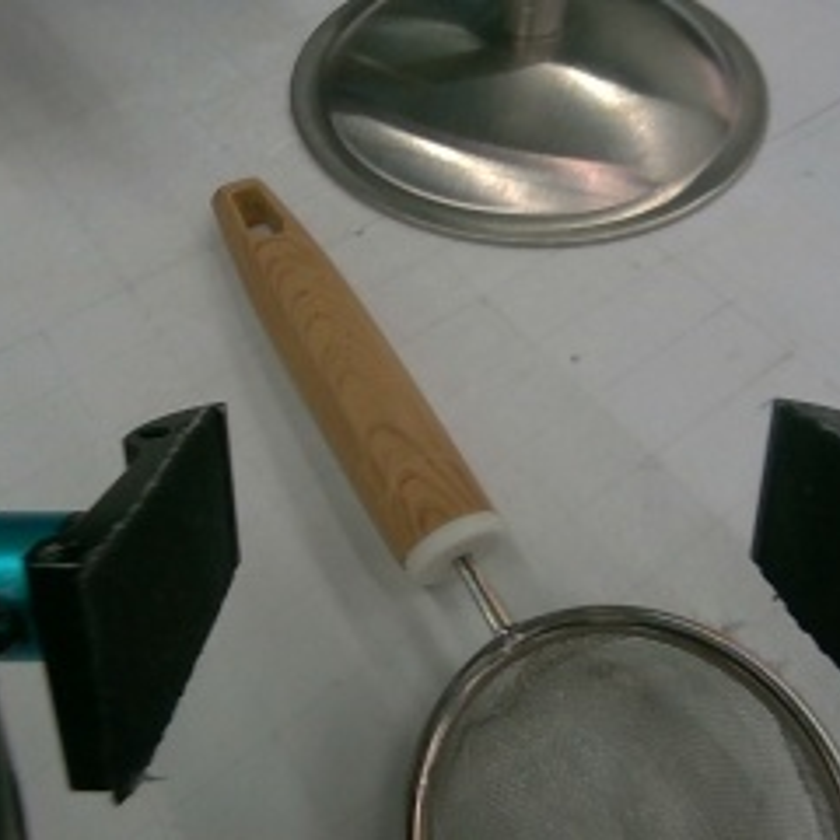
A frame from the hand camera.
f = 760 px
**Question:** If a tool sweeps the strainer at pixel column 614, row 729 rightward in the camera image, does the strainer at pixel column 614, row 729 get closer to the handle at pixel column 407, row 474?
**Answer:** no

**Question:** Measuring in pixels up from the bottom edge of the photo, is the handle at pixel column 407, row 474 at a greater height than the strainer at pixel column 614, row 729?
**Answer:** yes

**Question:** Measuring how far the strainer at pixel column 614, row 729 is from the handle at pixel column 407, row 474, with the tape's end hooked on the strainer at pixel column 614, row 729, which way does the tape run across the photo: right or left?
**Answer:** left

